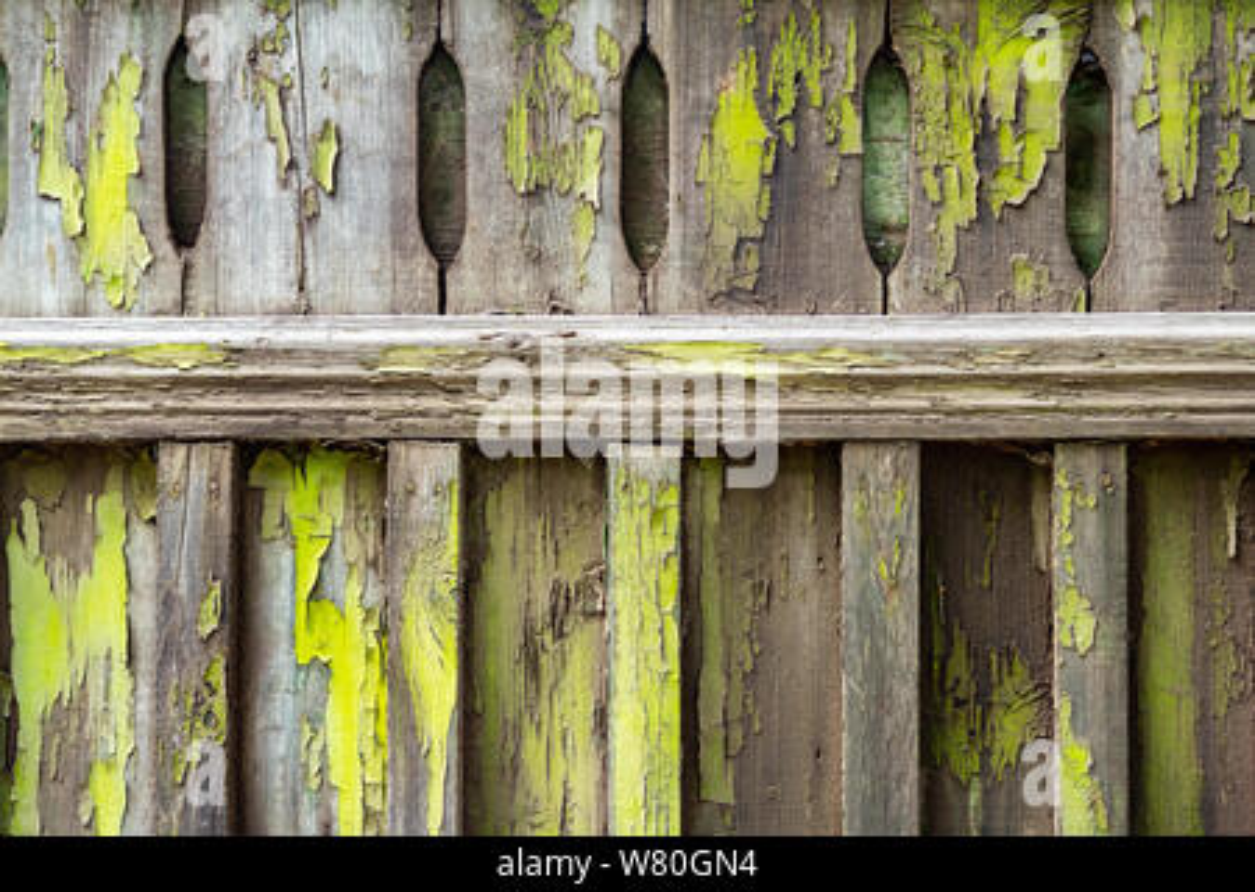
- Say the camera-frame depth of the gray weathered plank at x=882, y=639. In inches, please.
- 41.3 in
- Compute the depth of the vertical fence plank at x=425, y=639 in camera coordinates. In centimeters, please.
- 106.4 cm
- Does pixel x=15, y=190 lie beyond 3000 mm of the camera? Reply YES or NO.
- NO
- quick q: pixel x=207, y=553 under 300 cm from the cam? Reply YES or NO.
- YES
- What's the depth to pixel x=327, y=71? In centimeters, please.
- 107.8 cm
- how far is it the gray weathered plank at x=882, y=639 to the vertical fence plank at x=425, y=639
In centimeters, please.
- 28.1 cm
